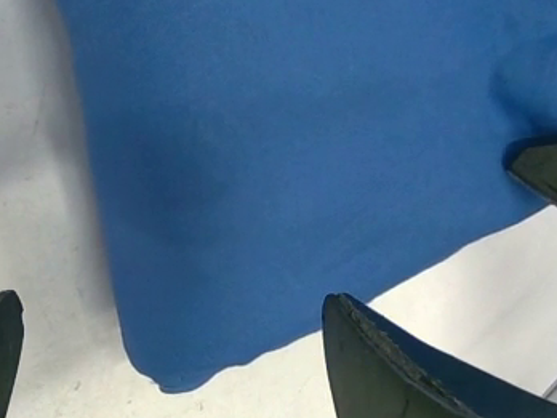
Guess how far the cloth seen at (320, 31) is from the lens. Give it in millimetres. Digits only. -> 193
The cloth, left of the hand or right of it? -> right
